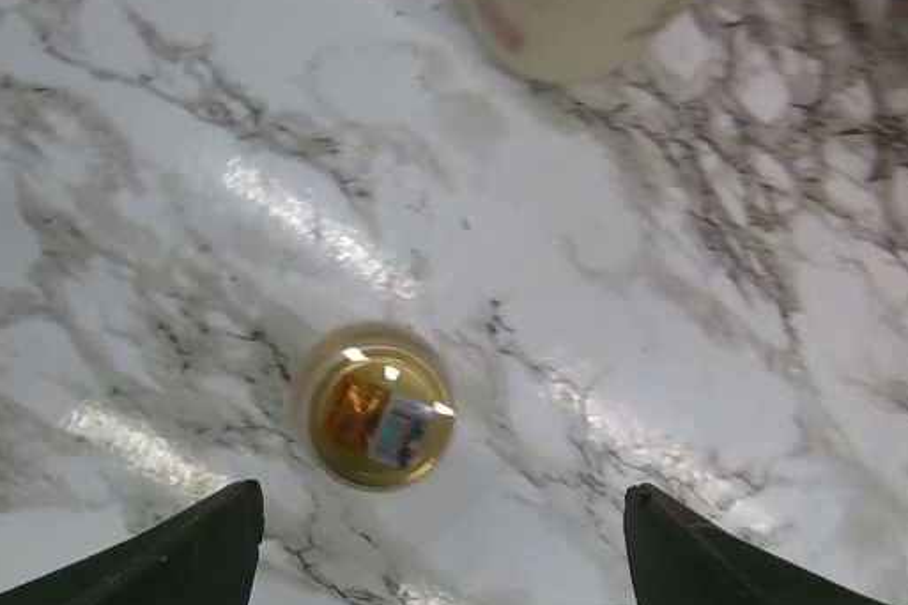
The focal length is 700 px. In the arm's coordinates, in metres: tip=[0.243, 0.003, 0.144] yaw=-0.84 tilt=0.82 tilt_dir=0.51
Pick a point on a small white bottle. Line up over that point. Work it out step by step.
Small white bottle: at (563, 29)
Going straight down, the gripper lands at: (419, 471)
Offset right in the picture ≈ 0.053 m
Offset up in the picture ≈ 0.134 m
Picture right, in the arm's axes = (cos(yaw), sin(yaw)) = (cos(-0.84), sin(-0.84)) = (0.667, -0.745)
Picture up, in the arm's axes = (-sin(yaw), cos(yaw)) = (0.745, 0.667)
Move = offset right × picture right + offset up × picture up = 0.053 × (0.667, -0.745) + 0.134 × (0.745, 0.667) = (0.135, 0.050) m
Target = tip + move = (0.243, 0.003) + (0.135, 0.050) = (0.378, 0.053) m
Distance to move = √(0.135² + 0.050²) = 0.144 m
Lined up already (within 0.02 m)? 0.144 ≥ 0.02, so no
